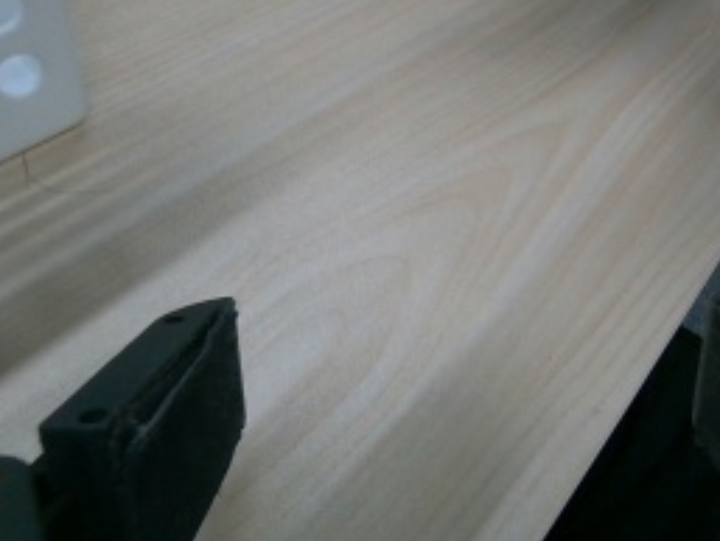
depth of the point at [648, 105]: 20.0 cm
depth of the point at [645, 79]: 20.7 cm
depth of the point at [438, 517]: 11.6 cm
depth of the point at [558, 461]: 12.6 cm
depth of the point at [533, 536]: 11.7 cm
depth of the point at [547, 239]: 15.9 cm
